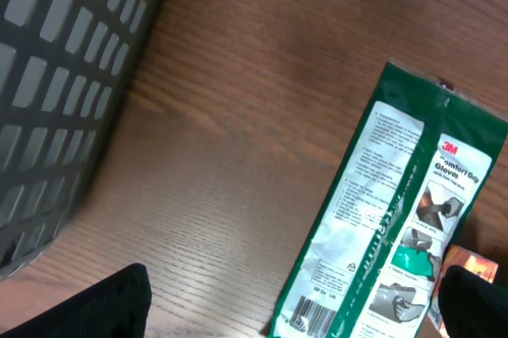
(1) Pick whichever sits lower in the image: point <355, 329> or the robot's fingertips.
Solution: point <355, 329>
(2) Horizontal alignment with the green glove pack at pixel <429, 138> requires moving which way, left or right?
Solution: right
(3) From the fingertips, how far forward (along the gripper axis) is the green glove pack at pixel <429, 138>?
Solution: 221 millimeters
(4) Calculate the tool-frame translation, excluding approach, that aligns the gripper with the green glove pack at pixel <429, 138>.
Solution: 129 millimeters right / 42 millimeters down
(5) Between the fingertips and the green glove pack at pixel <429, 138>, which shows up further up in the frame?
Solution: the green glove pack at pixel <429, 138>
